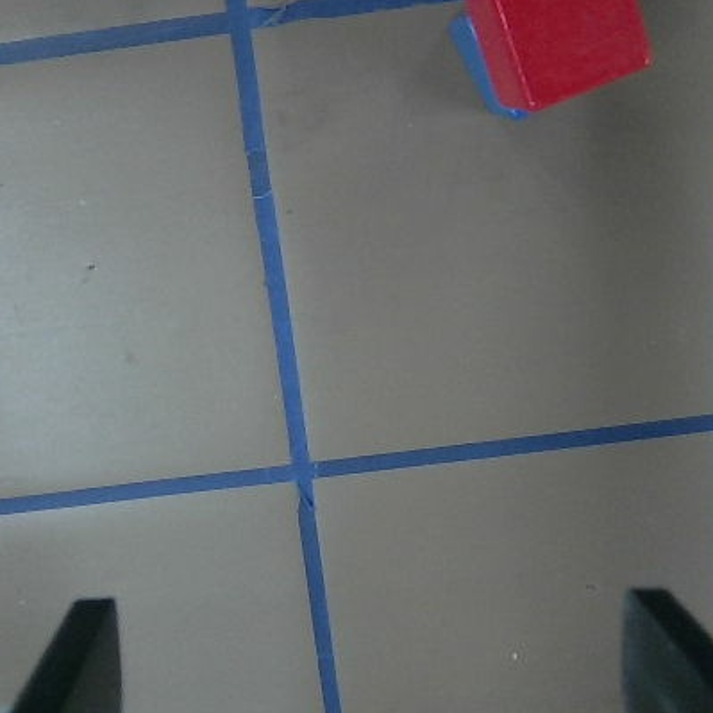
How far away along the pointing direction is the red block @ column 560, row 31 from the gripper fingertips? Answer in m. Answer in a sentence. The approach depth from the fingertips to the red block @ column 560, row 31 is about 0.168 m.
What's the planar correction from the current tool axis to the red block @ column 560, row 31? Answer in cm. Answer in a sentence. Aligning the claw with the red block @ column 560, row 31 in the gripper's own frame takes 8.3 cm to the right and 14.5 cm up.
